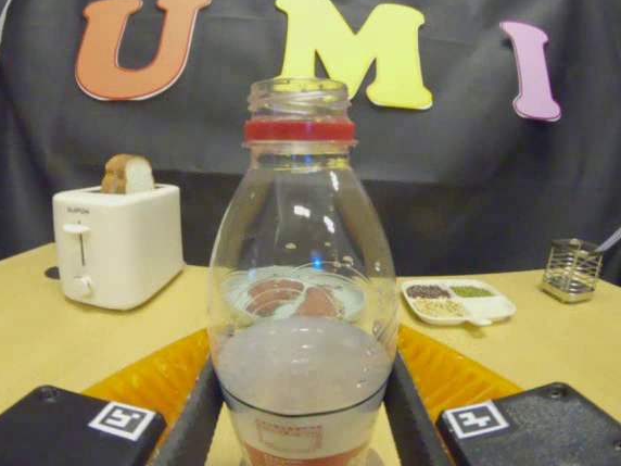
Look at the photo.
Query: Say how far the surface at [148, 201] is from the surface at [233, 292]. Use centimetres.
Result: Just about 39.5 centimetres.
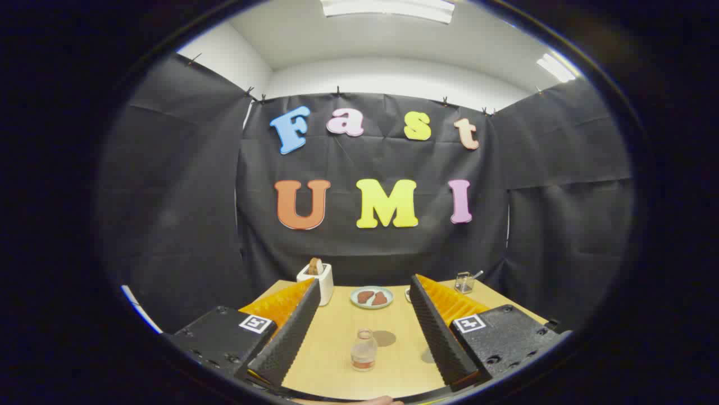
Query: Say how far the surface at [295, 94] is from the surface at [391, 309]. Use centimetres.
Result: Just about 162.9 centimetres.
